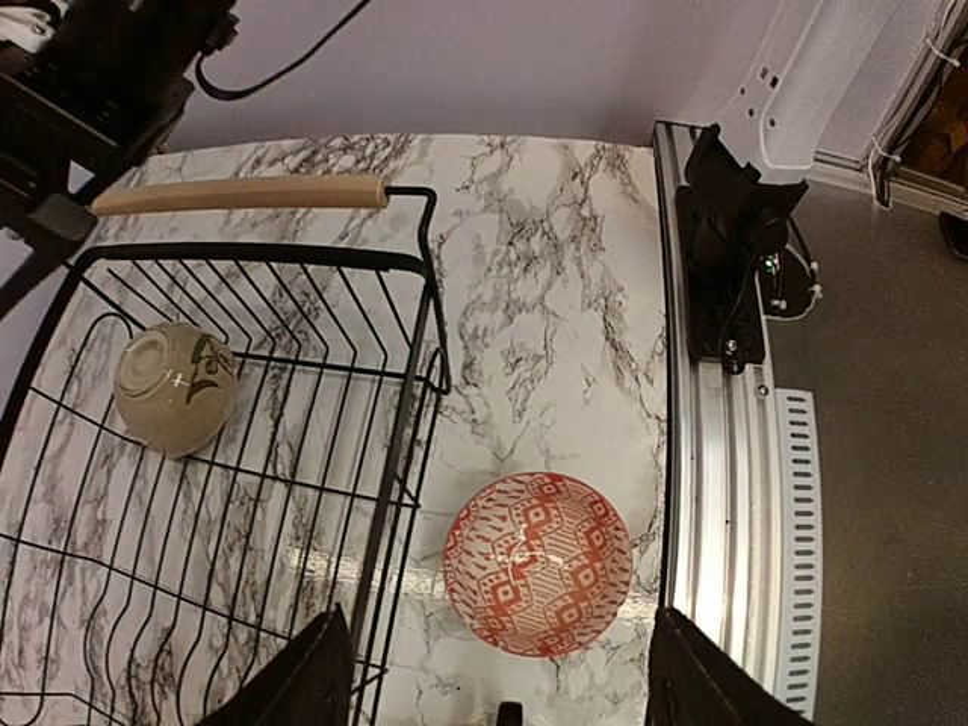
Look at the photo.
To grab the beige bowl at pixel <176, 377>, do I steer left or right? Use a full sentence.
Relative to the end effector, the beige bowl at pixel <176, 377> falls on the left.
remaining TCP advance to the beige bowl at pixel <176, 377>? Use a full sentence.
The gripper's remaining advance to be level with the beige bowl at pixel <176, 377> is 24.1 cm.
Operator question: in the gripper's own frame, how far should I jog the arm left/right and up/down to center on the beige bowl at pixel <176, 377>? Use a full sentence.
The in-plane displacement from the gripper axis to the beige bowl at pixel <176, 377> amounts to 24.2 cm to the left and 5.6 cm down.
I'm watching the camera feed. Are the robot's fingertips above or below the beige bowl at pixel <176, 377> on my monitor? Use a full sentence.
In the image, the robot's fingertips are below the beige bowl at pixel <176, 377>.
